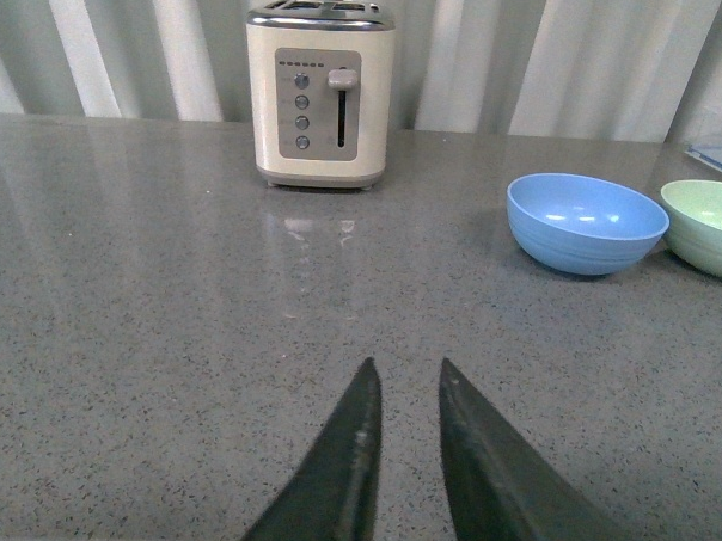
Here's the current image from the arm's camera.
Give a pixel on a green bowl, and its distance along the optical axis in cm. (707, 227), 39.4 centimeters
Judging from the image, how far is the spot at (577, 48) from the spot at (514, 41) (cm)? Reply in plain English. Roughly 9.5 centimeters in a straight line.
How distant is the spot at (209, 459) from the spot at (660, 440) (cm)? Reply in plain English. My estimate is 25.2 centimeters.
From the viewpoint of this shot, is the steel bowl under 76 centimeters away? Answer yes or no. This image doesn't seem to have a steel bowl in it.
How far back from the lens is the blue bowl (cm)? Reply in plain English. 46.9 centimeters from the camera.
